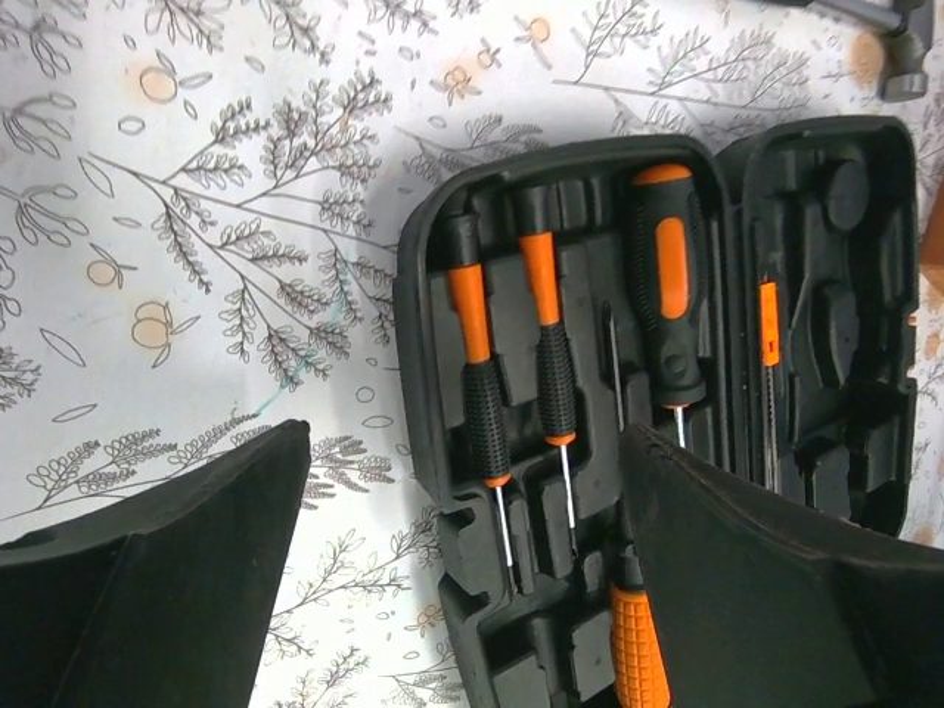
Query: To bring the ribbed orange handle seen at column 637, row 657 within the gripper's grasp, should the gripper travel toward the camera image's left side?
Result: no
Query: For the shortest reach from an image edge to the ribbed orange handle, should the arm enter from the right or left edge?
Result: right
